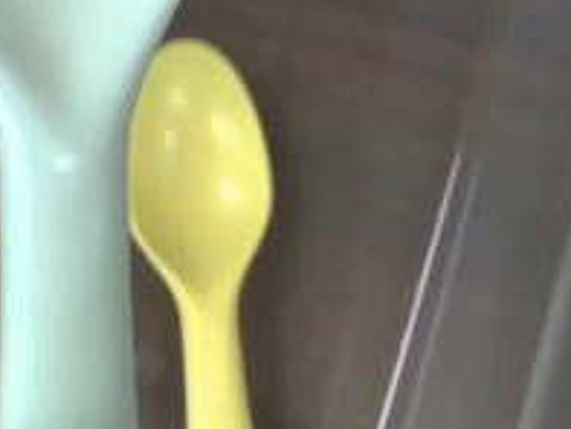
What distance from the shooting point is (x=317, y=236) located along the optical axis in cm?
22.4

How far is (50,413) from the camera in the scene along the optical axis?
3.49 inches

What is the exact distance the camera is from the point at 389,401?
22.2 centimetres

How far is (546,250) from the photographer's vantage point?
22.9 centimetres

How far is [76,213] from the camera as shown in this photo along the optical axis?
0.094 meters

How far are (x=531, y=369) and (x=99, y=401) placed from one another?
15.3 centimetres

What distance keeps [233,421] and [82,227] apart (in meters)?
0.123

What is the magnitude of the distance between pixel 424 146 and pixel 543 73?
0.104 feet

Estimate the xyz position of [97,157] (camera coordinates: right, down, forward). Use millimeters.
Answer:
(-19, -6, 95)

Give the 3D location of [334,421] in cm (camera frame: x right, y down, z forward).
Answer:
(1.0, 4.6, 22.0)

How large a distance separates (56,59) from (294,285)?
0.440 ft

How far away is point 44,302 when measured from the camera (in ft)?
0.300

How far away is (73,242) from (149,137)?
0.360 feet

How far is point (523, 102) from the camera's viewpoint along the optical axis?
0.232 meters

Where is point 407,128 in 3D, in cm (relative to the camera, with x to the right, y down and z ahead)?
(2.6, -2.0, 22.8)

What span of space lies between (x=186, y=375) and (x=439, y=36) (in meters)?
0.098

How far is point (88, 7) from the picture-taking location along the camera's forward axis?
0.096 metres

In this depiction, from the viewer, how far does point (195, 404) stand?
20.8cm
